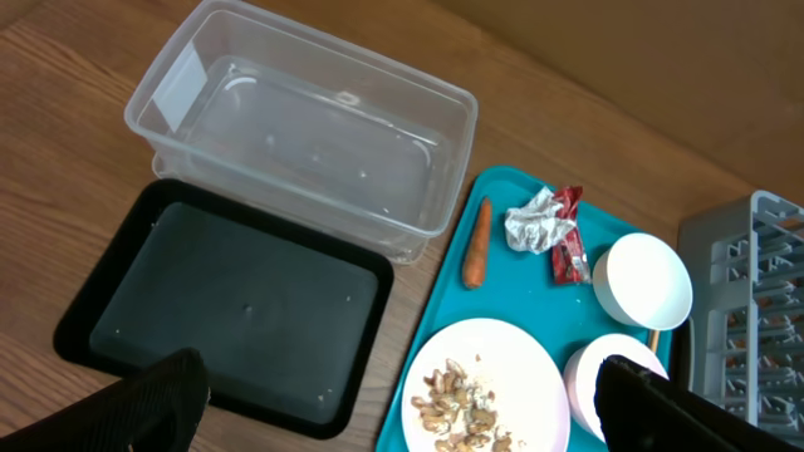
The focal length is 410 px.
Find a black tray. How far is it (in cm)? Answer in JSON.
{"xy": [219, 280], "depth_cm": 42.6}
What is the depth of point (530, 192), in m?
0.56
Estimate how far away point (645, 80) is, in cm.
60.3
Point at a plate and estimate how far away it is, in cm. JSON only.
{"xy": [504, 359], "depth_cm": 46.2}
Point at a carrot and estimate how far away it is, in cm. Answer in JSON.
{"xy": [481, 236], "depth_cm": 49.6}
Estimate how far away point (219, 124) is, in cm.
48.5
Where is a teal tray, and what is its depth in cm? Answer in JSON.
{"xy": [557, 312], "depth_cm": 50.6}
